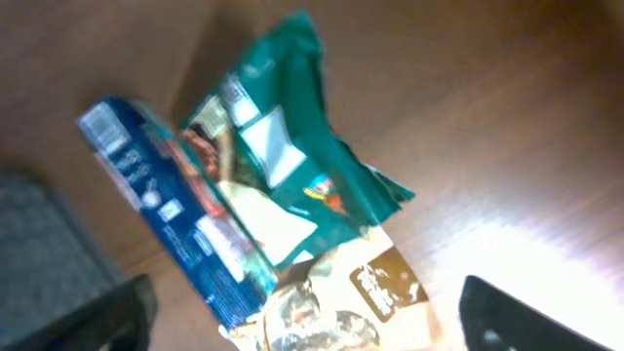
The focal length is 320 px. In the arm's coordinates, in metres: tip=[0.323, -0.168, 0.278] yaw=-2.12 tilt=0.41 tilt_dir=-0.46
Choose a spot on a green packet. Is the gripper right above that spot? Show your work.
Green packet: at (308, 198)
Going straight down, the gripper lands at: (318, 206)
Gap right in the image ≈ -0.009 m
Gap up in the image ≈ 0.009 m
Image right, in the arm's axes = (cos(yaw), sin(yaw)) = (cos(-2.12), sin(-2.12)) = (-0.522, -0.853)
Image up, in the arm's axes = (-sin(yaw), cos(yaw)) = (0.853, -0.522)
Move = gap right * image right + gap up * image up = -0.009 * (-0.522, -0.853) + 0.009 * (0.853, -0.522) = (0.012, 0.003) m
Target = tip + move = (0.323, -0.168) + (0.012, 0.003) = (0.335, -0.165) m
Length of the move = sqrt(0.012^2 + 0.003^2) = 0.012 m
Lined up (within 0.02 m)? 0.012 < 0.02, so yes
